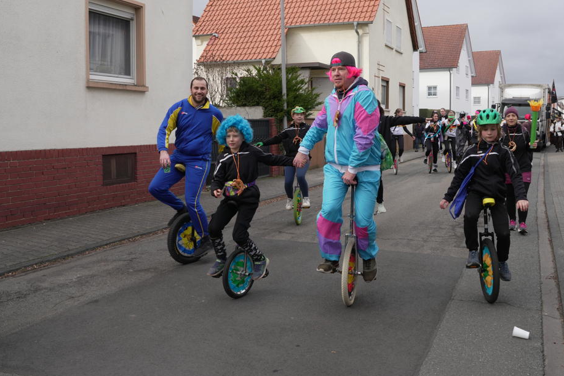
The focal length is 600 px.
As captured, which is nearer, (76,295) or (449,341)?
(449,341)

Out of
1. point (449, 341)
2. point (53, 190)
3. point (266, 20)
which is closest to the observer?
point (449, 341)

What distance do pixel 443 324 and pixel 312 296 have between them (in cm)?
126

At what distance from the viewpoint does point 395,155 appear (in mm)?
15968

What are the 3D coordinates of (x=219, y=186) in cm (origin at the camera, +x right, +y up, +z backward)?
(-56, 2, -548)

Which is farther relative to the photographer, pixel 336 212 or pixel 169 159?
pixel 169 159

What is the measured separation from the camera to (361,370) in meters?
3.86

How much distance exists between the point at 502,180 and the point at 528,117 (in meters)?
4.87

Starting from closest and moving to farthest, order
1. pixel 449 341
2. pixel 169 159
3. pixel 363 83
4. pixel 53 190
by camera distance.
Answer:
1. pixel 449 341
2. pixel 363 83
3. pixel 169 159
4. pixel 53 190

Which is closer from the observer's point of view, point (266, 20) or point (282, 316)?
point (282, 316)

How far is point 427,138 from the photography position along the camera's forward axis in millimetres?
17319

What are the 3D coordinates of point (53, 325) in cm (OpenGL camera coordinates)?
(-178, -106, -489)

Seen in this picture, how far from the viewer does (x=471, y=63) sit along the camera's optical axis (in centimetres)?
5681

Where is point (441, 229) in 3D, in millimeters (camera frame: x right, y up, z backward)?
(2331, -613, -8733)

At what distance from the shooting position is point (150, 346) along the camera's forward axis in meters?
4.33

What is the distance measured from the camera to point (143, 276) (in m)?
6.30

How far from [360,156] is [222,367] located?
196cm

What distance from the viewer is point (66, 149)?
9.65 metres

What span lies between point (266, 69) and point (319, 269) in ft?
44.2

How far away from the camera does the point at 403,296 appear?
5438 millimetres

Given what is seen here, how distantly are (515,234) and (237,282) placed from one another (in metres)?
4.65

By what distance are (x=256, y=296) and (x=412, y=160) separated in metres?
19.0

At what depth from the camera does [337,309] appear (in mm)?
5062
